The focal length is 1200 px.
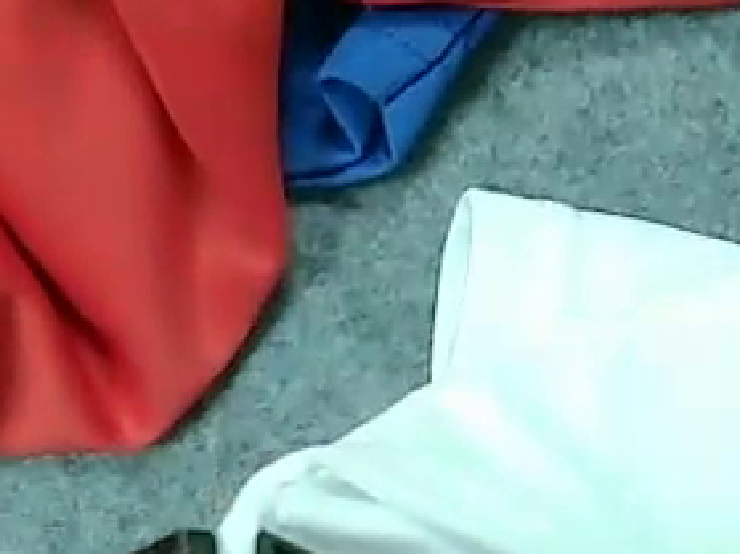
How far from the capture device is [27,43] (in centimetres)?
16.4

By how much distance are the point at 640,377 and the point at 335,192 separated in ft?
0.19

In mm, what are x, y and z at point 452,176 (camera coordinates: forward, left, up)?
(197, -13, 16)

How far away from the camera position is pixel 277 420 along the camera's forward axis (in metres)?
0.20

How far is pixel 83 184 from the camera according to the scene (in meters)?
0.17

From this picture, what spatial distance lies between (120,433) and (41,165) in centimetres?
4.6

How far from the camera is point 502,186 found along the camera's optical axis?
0.647ft

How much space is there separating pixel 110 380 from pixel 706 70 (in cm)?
10.6

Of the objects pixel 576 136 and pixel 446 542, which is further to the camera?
pixel 576 136

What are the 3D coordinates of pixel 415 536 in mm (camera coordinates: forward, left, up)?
(161, -6, -35)

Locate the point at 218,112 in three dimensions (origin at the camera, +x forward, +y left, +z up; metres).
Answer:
(0.168, 0.021, 0.023)

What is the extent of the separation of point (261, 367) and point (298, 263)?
0.059 feet

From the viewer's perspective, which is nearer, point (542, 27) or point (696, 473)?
point (696, 473)

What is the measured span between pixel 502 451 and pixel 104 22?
0.263ft

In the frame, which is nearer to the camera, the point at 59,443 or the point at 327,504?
the point at 327,504

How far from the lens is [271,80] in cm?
17.3

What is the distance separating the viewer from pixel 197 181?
17.7 centimetres

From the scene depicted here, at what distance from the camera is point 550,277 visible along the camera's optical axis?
0.587 feet

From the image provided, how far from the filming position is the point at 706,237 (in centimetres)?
19.7

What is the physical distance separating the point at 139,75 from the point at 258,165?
2.1 centimetres

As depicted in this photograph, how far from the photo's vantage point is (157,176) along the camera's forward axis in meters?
0.17
